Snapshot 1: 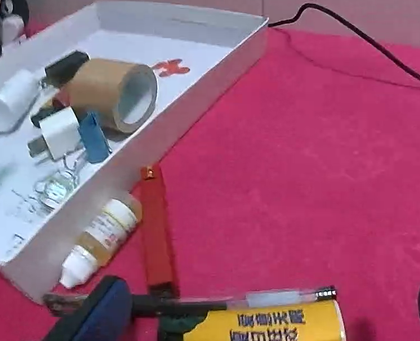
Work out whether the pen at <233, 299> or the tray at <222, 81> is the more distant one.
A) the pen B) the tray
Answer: B
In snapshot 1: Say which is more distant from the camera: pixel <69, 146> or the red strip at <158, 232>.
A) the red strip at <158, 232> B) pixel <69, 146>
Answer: B
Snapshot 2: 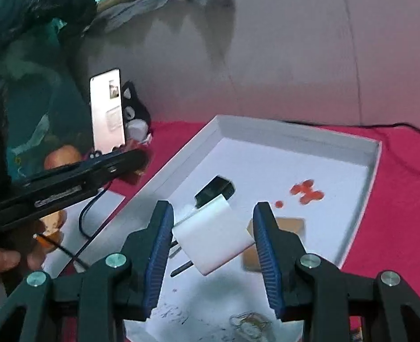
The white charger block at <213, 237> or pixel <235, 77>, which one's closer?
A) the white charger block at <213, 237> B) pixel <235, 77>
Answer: A
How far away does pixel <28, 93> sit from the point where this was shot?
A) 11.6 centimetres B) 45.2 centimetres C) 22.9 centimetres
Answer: B
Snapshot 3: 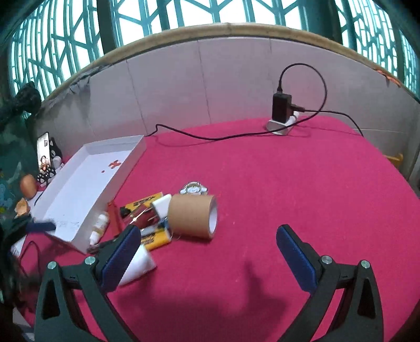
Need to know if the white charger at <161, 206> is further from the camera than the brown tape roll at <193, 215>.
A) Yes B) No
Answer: A
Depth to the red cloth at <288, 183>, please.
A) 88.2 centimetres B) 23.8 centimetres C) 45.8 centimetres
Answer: B
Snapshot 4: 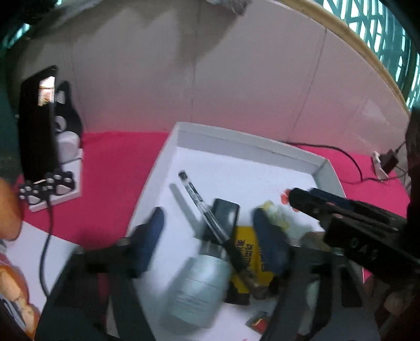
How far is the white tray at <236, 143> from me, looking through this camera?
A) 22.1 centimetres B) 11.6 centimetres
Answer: A
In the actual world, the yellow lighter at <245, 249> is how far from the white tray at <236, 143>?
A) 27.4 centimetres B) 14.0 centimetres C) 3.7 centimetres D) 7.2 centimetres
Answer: B
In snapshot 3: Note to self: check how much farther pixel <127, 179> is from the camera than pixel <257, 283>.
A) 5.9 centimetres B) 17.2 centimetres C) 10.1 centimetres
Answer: B
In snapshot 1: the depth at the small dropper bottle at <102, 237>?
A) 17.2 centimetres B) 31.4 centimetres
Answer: A
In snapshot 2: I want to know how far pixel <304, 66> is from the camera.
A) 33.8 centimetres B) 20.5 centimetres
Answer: A
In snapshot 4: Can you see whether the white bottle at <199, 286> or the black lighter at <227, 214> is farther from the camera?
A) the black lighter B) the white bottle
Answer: A
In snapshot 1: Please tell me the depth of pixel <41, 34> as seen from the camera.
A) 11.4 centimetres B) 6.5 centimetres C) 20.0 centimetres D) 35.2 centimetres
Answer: D
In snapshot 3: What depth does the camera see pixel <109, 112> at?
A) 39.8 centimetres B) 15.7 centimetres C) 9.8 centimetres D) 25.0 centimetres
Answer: A
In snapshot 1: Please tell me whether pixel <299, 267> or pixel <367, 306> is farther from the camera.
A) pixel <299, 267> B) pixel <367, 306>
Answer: A
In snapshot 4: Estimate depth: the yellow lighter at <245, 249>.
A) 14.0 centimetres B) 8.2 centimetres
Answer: A
